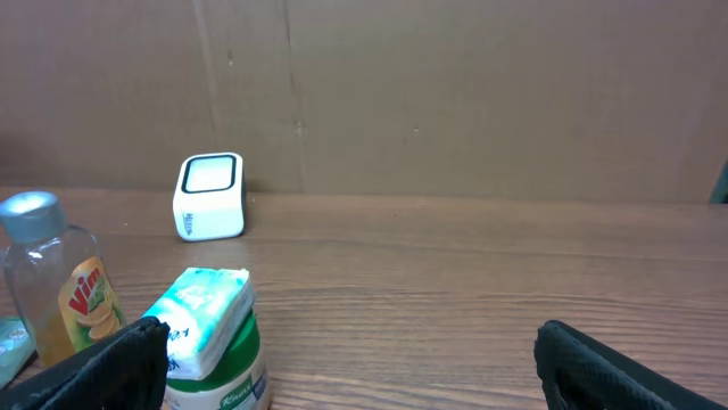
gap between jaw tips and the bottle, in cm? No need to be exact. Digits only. 26
